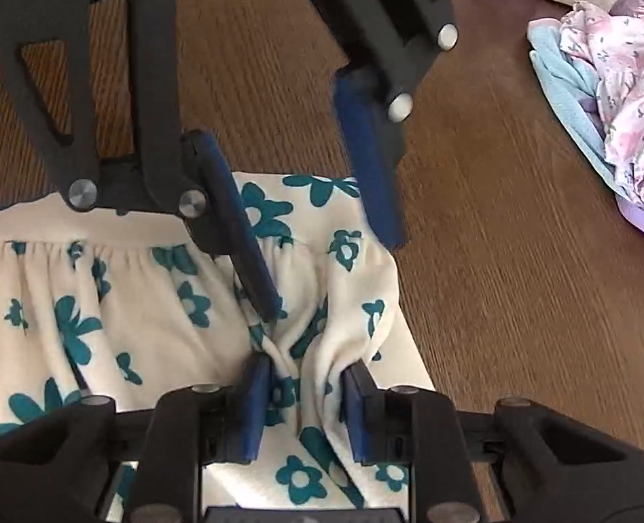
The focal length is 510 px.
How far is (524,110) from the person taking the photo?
1.017 ft

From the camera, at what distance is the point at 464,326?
0.215m

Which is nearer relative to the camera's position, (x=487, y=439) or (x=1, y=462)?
(x=1, y=462)

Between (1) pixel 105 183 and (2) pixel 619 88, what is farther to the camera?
(2) pixel 619 88

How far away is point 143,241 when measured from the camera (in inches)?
6.59

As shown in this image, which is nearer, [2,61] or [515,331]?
[2,61]

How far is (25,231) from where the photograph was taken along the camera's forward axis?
6.06 inches

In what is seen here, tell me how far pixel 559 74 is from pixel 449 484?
35.3 cm

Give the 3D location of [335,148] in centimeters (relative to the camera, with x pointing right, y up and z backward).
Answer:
(0.7, 5.5, -24.1)

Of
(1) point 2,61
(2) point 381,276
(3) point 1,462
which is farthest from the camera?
(2) point 381,276

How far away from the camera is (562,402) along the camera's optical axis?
212mm

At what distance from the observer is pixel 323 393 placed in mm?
151

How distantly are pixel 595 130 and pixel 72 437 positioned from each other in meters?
0.342

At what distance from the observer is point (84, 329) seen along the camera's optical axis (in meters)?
0.146

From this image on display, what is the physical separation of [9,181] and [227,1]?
174 millimetres

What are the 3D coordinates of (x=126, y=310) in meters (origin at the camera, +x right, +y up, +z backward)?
(-0.063, -0.016, -0.156)

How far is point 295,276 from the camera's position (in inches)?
6.78

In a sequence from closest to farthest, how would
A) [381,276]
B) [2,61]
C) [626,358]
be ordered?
[2,61] < [381,276] < [626,358]

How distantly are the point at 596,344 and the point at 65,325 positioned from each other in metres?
0.242

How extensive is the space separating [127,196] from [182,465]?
0.237 feet

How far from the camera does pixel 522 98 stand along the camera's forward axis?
317 millimetres

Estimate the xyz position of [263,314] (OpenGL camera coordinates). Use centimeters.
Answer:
(-1.8, -1.6, -15.6)

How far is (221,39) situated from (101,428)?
0.234m
